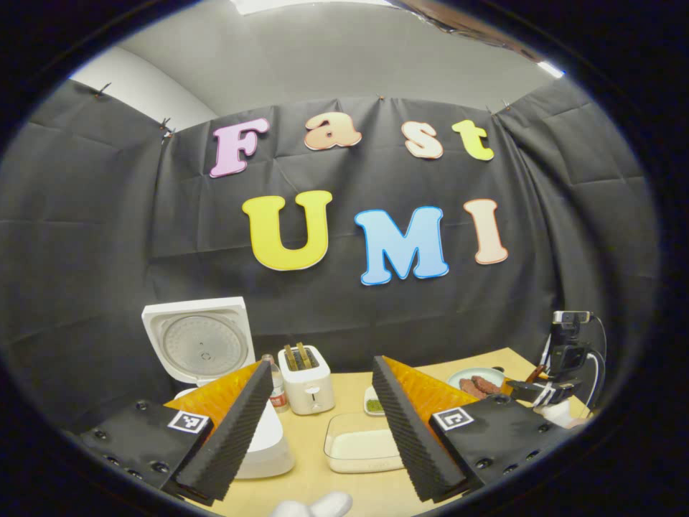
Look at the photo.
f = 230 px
**Compare the depth of the point at (433, 403) and the point at (453, 325); which is closer to the camera?
A: the point at (453, 325)
B: the point at (433, 403)**
B

**Which object has the greater depth, the point at (497, 169) or the point at (146, 318)?
A: the point at (146, 318)
B: the point at (497, 169)**
B

**What's the camera's distance to the point at (463, 150)?
A: 1780 millimeters
B: 1262 millimeters
C: 895 millimeters**
C

**Is the gap between the camera and the point at (224, 252) smaller than 350 millimeters?
A: Yes
B: No**
B

